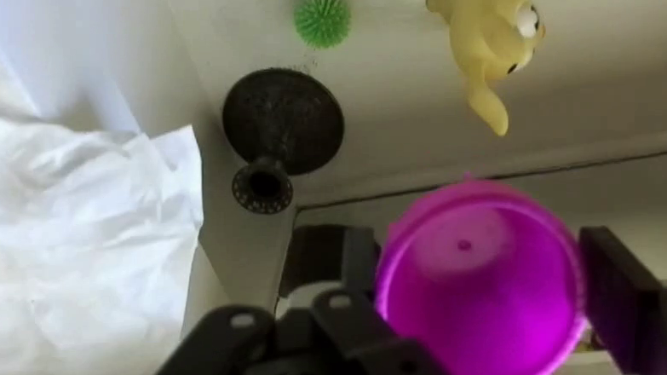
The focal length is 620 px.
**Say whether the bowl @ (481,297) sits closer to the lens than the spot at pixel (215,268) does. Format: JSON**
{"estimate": true}

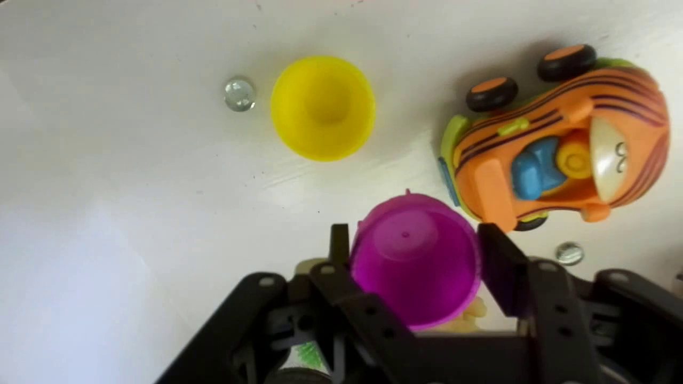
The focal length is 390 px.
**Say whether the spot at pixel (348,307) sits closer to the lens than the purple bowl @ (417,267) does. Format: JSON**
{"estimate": true}

